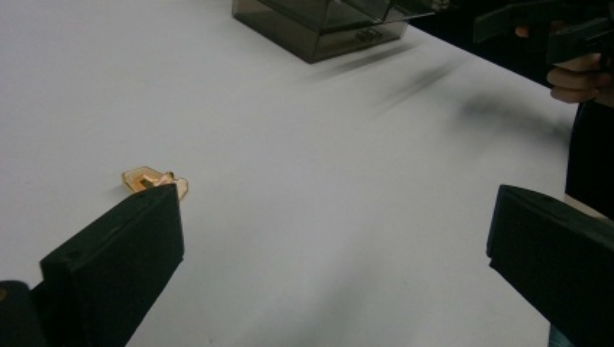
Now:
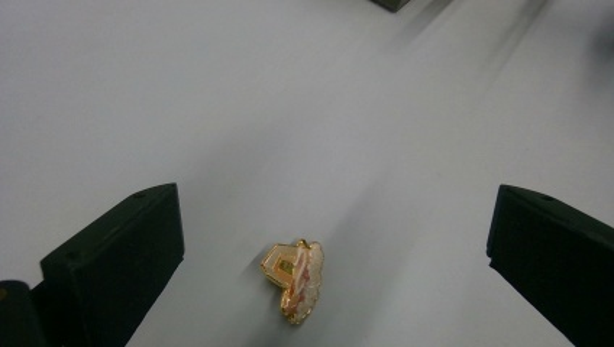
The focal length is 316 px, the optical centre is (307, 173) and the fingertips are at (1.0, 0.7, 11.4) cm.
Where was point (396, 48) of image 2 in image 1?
[305, 84]
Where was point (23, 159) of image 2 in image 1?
out of view
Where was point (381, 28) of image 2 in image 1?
[297, 70]
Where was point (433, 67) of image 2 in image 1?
[332, 99]
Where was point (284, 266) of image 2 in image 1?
[144, 184]
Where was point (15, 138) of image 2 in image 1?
out of view
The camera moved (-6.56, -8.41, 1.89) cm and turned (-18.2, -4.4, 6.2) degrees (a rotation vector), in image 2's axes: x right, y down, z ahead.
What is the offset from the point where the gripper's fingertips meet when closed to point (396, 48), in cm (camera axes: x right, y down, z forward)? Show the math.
Same point in image 1: (305, 84)
Lens distortion: small
With the camera's turn undone = (305, 84) rotated by (18.2, 4.4, -6.2) degrees = (314, -40)
Parallax in y = -40 - 48 = -88 px
Pixels from centre = -40 - 173 = -213 px
Depth = (focal length * move down - pixels from centre * move ahead) / parallax = (316 * (-8.41) - (-213) * 1.89) / (-88) = (-2657.56 - (-402.57)) / (-88) = -2254.99 / (-88) = 25.6 cm
Right of the camera = (x - centre x) * depth / focal length = (396 - 307) * 25.6 / 316 = 7.2 cm
Down from the camera = (y - centre y) * depth / focal length = (48 - 173) * 25.6 / 316 = -10.1 cm
From the fingertips = (right, down, depth) - fingertips = (7.2, -10.1, 25.6) - (1.0, 0.7, 11.4) = (6.2, -10.8, 14.2) cm
Is that point where the fingertips would close? no
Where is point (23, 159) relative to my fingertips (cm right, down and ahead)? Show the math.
Same point in image 1: out of view, so can't triangulate
Depth by eye ~ 17.1 cm
Right of the camera = (x - centre x) * depth / focal length = (23 - 307) * 17.1 / 316 = -15.4 cm
Down from the camera = (y - centre y) * depth / focal length = (159 - 173) * 17.1 / 316 = -0.8 cm
From the fingertips = (right, down, depth) - fingertips = (-15.4, -0.8, 17.1) - (1.0, 0.7, 11.4) = (-16.4, -1.5, 5.7) cm
Is that point where the fingertips would close? no
